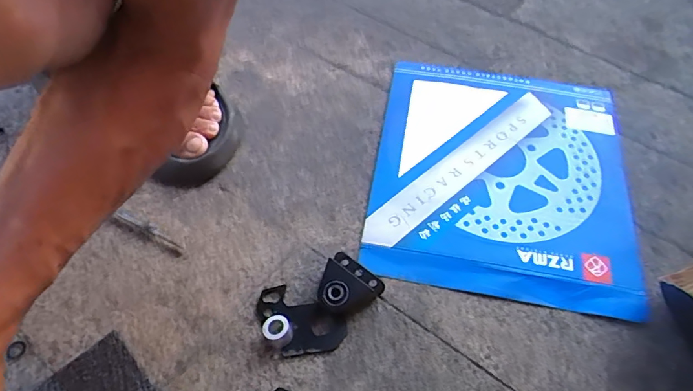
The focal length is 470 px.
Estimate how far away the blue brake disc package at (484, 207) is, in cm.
46.1
